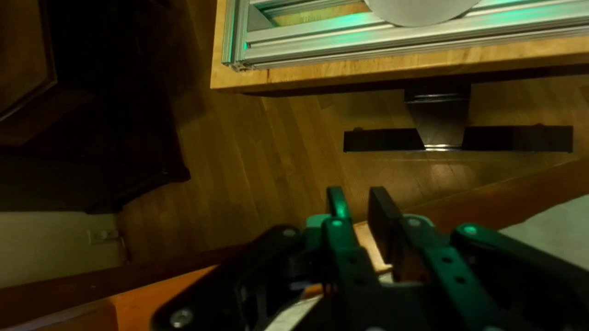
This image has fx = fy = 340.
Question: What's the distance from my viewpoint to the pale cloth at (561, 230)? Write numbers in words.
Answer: twenty centimetres

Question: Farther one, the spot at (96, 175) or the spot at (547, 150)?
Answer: the spot at (96, 175)

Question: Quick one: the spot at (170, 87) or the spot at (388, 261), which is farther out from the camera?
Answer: the spot at (170, 87)

